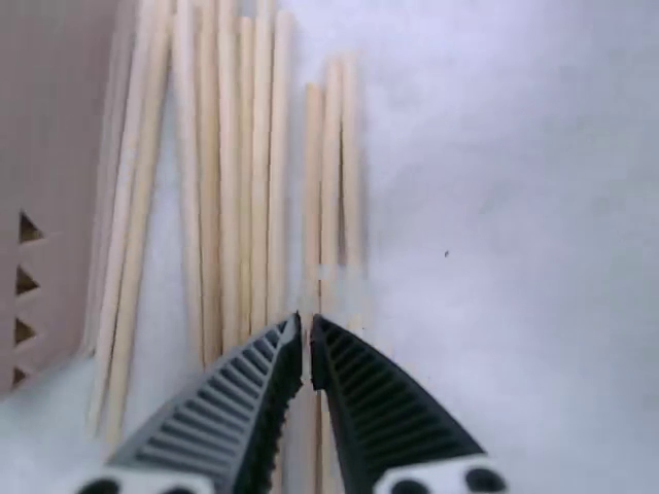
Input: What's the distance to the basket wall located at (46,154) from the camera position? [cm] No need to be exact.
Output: 13
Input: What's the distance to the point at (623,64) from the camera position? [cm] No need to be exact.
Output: 13
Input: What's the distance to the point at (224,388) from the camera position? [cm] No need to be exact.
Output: 10
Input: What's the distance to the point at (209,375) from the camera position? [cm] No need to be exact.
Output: 10
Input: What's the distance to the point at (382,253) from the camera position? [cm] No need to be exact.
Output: 15
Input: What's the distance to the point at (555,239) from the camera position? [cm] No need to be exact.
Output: 14
